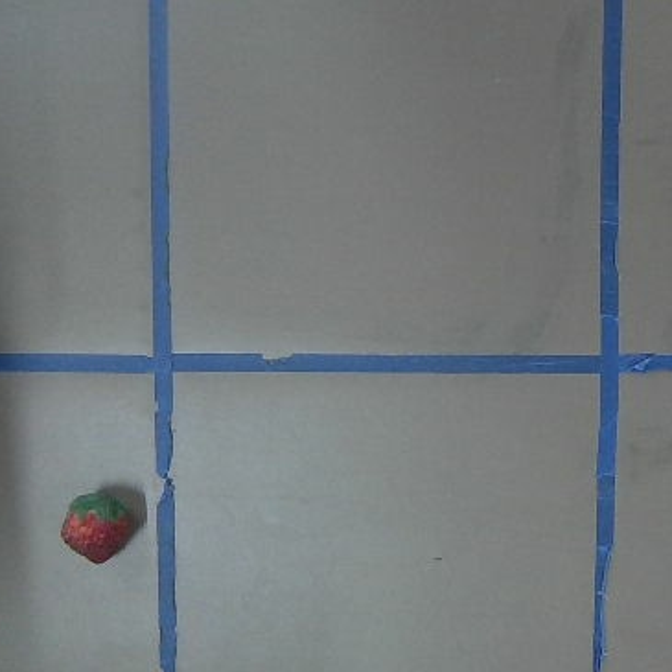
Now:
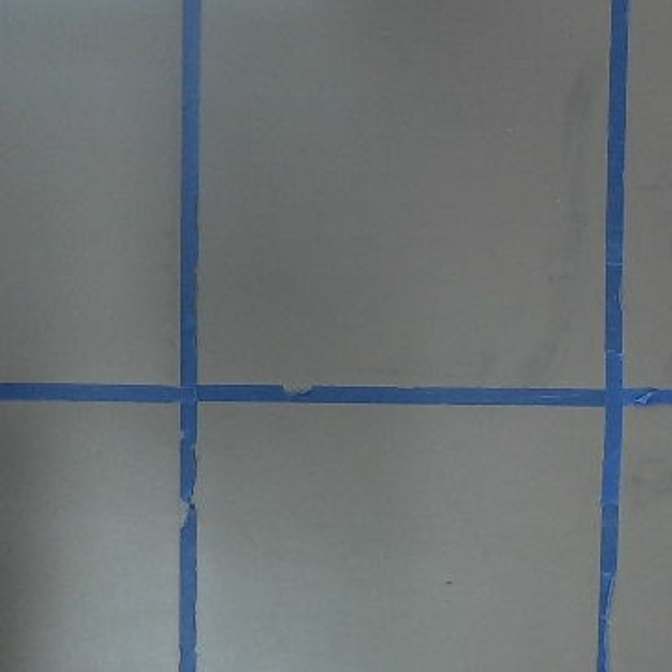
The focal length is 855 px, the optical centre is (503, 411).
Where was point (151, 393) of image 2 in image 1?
[123, 362]
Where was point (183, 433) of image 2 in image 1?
[157, 405]
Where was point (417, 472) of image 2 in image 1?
[403, 443]
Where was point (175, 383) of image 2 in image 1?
[148, 352]
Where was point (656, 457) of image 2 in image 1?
[654, 426]
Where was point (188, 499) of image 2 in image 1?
[165, 474]
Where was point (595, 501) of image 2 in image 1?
[591, 473]
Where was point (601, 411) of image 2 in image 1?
[596, 378]
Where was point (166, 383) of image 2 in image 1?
[138, 353]
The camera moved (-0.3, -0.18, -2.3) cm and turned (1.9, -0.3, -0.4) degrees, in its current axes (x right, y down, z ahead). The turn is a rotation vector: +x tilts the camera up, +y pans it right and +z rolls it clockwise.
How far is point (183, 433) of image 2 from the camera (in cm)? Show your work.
Same point in image 1: (157, 405)
Lens distortion: small
Corrected for the turn = (157, 405) rotated by (-1.9, 0.3, 0.4) degrees = (162, 431)
Parallax in x = 162 - 183 = -21 px
Pixels from centre = 162 - 503 = -341 px
Depth = (focal length · move right - pixels from centre · move ahead) / parallax = (855 · (-0.3) - (-341) · (-2.3)) / (-21) = (-256.5 - 784.3) / (-21) = -1040.8 / (-21) = 49.6 cm
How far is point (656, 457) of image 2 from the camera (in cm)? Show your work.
Same point in image 1: (654, 426)
Lens distortion: small
Corrected for the turn = (654, 426) rotated by (-1.9, 0.3, 0.4) degrees = (659, 455)
Parallax in x = 659 - 656 = 3 px, too small to triangulate
Depth ≈ 48.9 cm
